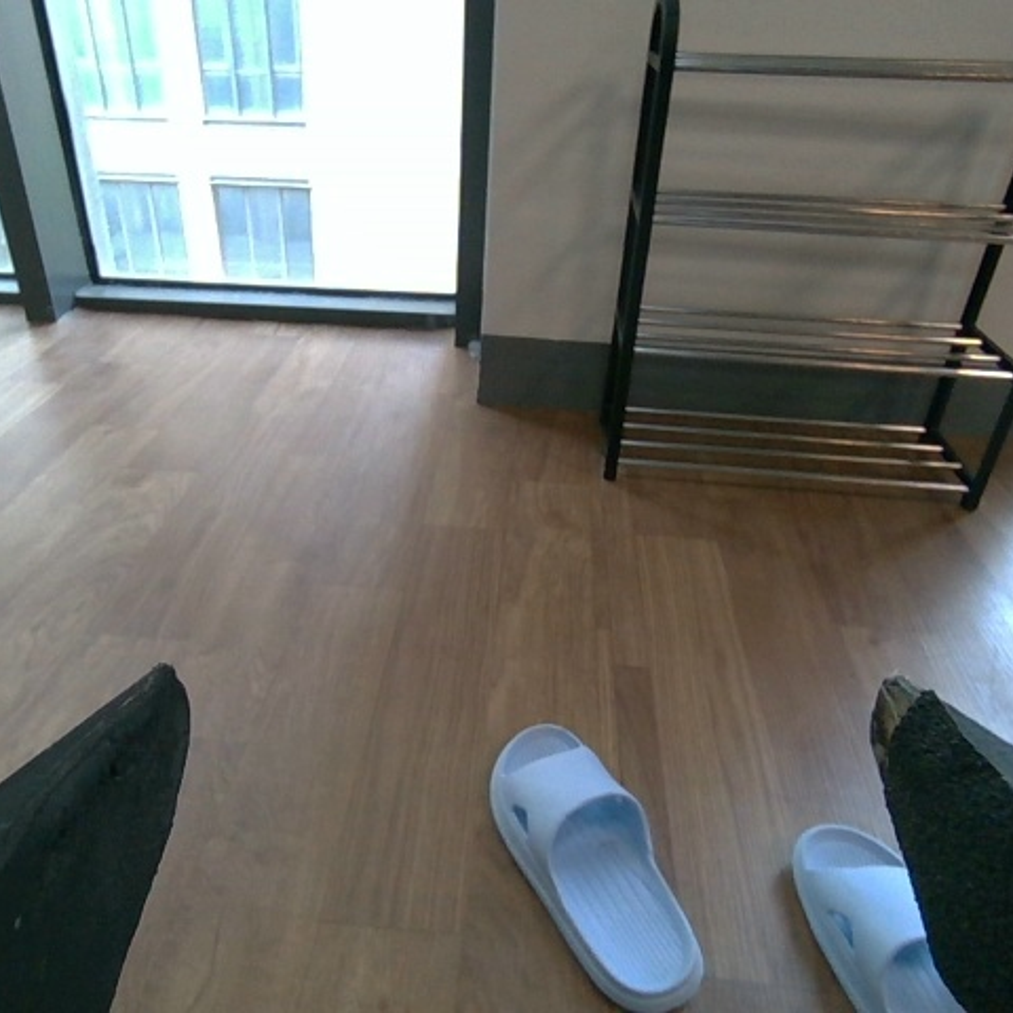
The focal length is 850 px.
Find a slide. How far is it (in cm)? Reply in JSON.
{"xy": [596, 866], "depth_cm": 60.4}
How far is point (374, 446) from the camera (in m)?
1.21
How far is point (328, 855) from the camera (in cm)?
65.5
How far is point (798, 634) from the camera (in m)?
0.86
